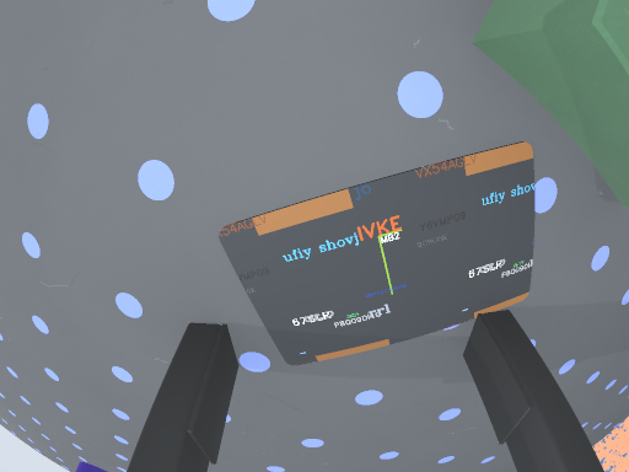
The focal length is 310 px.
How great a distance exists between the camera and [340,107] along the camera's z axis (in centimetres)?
6.3

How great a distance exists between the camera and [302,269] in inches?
3.17

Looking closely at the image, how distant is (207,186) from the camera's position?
0.071m

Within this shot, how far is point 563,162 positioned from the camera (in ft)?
0.217

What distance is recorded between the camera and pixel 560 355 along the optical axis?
0.104 meters

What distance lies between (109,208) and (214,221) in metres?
0.033

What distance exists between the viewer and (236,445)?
13.2 cm

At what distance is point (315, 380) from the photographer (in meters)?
0.103

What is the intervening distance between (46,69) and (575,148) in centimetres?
15.3

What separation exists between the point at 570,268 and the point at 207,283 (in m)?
0.121

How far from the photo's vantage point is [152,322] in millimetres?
92

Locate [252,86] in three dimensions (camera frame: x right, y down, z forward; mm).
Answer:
(-14, -33, 61)

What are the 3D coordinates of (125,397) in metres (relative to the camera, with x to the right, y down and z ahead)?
(-0.093, 0.079, 0.117)

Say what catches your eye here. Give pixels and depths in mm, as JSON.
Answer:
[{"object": "card", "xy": [391, 255], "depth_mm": 79}]
